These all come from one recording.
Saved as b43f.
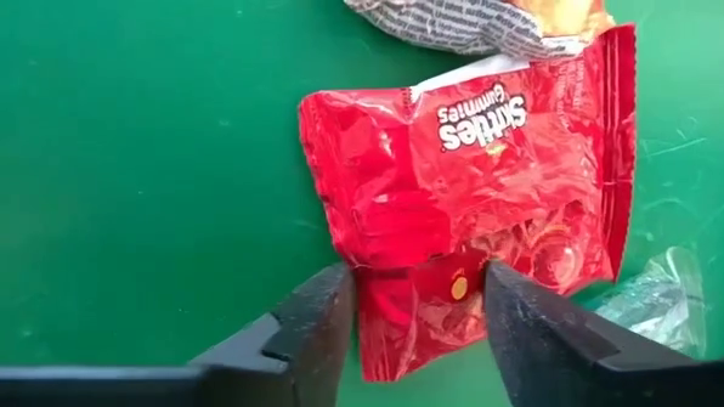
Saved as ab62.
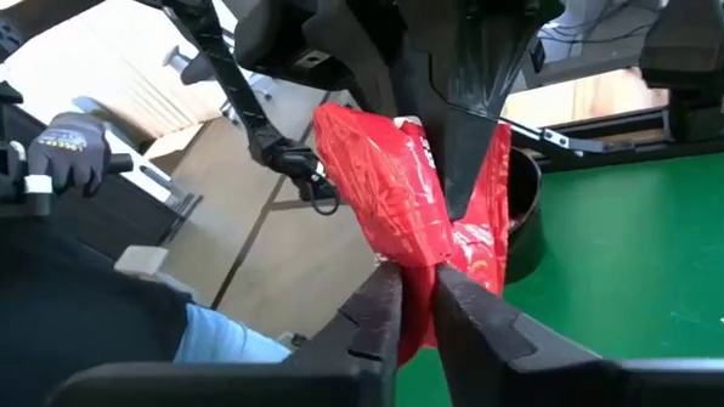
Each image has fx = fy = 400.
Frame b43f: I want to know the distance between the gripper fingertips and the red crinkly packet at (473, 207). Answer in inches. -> 1.2 inches.
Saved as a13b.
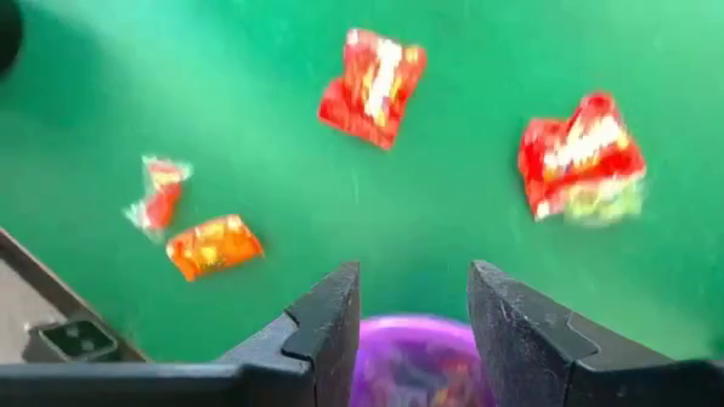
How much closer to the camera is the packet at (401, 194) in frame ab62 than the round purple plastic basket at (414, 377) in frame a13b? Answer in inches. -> 7.4 inches.
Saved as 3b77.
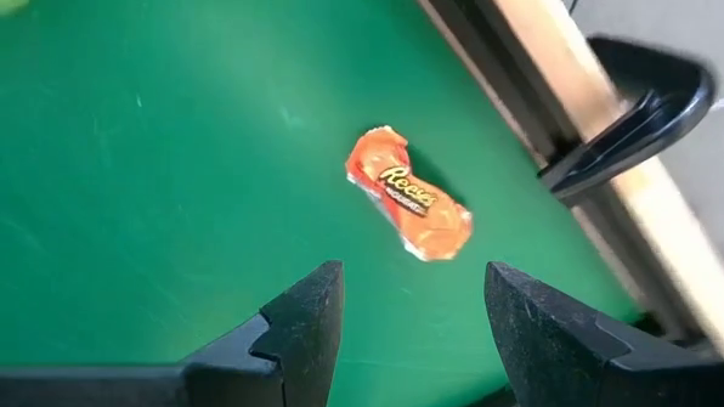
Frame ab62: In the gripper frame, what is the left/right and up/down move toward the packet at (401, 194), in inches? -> Left by 0.3 inches, up by 1.0 inches.
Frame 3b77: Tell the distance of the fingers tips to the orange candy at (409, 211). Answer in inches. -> 3.5 inches.
